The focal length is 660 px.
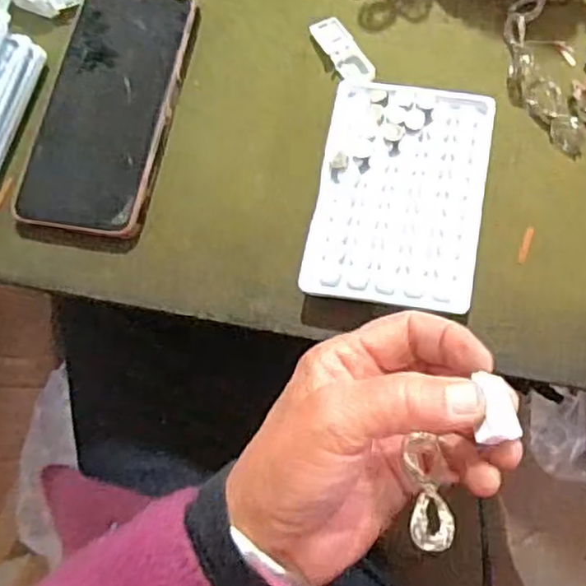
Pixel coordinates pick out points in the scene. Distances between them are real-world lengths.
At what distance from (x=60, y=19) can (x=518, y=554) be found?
913 millimetres

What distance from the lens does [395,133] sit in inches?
14.81

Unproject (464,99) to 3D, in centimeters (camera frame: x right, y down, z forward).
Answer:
(10.2, -11.5, 37.3)

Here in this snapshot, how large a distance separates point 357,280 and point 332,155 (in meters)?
0.075

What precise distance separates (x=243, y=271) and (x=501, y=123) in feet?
0.586

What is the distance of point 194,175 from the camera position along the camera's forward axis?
16.51 inches

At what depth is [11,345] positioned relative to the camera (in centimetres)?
91.4

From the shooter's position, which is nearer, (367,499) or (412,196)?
(367,499)

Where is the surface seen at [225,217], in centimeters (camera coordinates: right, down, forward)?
(-3.8, -4.6, 40.8)

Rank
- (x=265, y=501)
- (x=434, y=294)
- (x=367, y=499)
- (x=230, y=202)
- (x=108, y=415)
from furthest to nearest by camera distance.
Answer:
(x=108, y=415) → (x=230, y=202) → (x=434, y=294) → (x=367, y=499) → (x=265, y=501)

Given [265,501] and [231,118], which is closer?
[265,501]

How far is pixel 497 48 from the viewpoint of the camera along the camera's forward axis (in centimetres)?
39.2

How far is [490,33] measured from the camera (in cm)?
39.7

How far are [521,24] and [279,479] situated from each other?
0.296 m

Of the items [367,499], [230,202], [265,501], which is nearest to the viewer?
[265,501]

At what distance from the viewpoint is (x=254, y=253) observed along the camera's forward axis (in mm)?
402

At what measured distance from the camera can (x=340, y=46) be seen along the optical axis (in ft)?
1.349

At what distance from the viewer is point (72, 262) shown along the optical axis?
42.0 centimetres

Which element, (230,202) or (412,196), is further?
(230,202)

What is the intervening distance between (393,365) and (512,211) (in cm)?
13.3

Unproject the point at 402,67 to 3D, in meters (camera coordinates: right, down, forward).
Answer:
(0.070, -0.143, 0.404)

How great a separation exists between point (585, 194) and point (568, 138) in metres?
0.035

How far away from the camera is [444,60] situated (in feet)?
1.312
